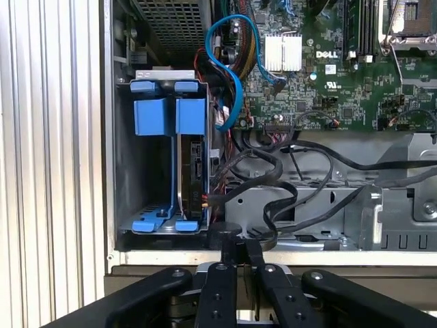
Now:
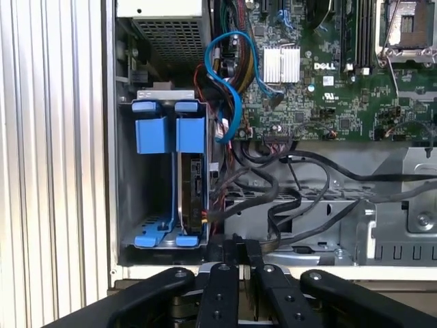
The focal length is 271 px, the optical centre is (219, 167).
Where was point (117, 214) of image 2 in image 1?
[115, 198]
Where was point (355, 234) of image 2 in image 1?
[360, 222]
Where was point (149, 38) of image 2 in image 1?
[148, 19]
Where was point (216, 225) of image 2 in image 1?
[216, 214]
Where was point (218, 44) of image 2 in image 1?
[218, 32]
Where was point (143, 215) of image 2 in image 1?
[142, 204]
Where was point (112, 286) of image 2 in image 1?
[109, 272]
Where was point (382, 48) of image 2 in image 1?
[385, 36]
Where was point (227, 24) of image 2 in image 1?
[228, 10]
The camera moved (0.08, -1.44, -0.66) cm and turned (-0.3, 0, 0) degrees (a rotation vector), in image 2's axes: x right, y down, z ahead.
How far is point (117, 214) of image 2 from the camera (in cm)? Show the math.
In image 1: (115, 198)
Lens distortion: small
Corrected for the turn = (115, 198) rotated by (0.3, 0, 0) degrees = (115, 197)
Parallax in y = 197 - 214 = -17 px
Pixels from centre = 197 - 167 = 30 px
Depth = (focal length × move down - pixels from centre × move ahead) / parallax = (271 × (-1.44) - 30 × (-0.66)) / (-17) = (-390.24 - (-19.8)) / (-17) = -370.44 / (-17) = 21.8 cm
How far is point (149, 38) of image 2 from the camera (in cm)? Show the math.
In image 1: (148, 19)
Lens distortion: small
Corrected for the turn = (148, 19) rotated by (0.3, 0, 0) degrees = (148, 17)
Parallax in y = 17 - 38 = -21 px
Pixels from centre = 17 - 167 = -150 px
Depth = (focal length × move down - pixels from centre × move ahead) / parallax = (271 × (-1.44) - (-150) × (-0.66)) / (-21) = (-390.24 - 99) / (-21) = -489.24 / (-21) = 23.3 cm
